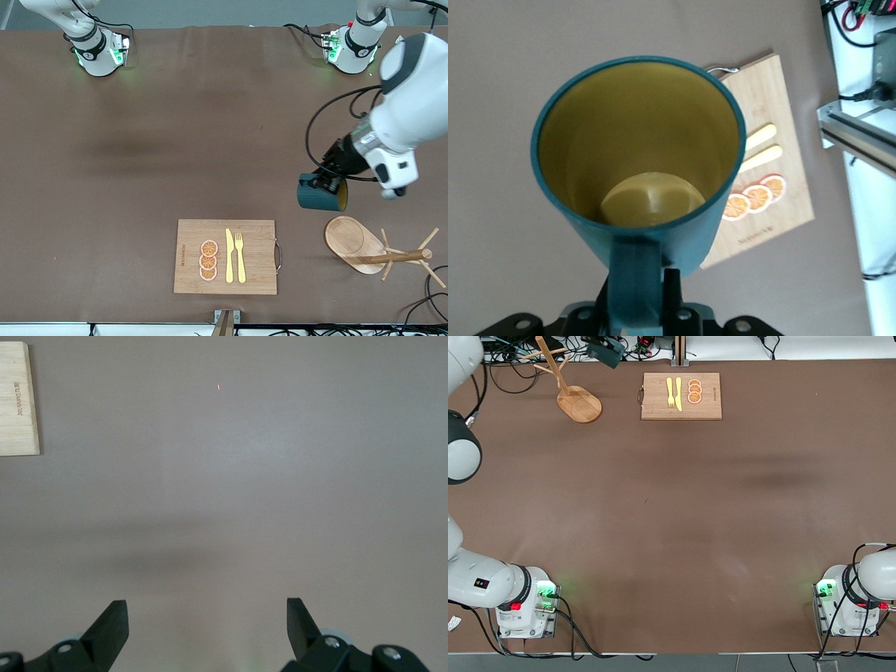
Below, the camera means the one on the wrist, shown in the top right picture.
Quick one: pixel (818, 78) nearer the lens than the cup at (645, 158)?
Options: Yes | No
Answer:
No
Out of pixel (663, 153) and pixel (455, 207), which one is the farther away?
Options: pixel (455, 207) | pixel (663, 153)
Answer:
pixel (455, 207)
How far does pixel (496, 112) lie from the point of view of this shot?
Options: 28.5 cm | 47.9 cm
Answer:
47.9 cm
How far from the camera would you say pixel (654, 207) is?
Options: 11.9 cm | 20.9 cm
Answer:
20.9 cm
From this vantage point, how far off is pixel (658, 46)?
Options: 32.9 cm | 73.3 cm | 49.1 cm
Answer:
49.1 cm
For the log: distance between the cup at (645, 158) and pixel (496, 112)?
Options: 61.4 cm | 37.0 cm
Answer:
37.0 cm
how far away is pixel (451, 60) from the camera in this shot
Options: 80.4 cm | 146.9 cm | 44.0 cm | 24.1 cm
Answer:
44.0 cm
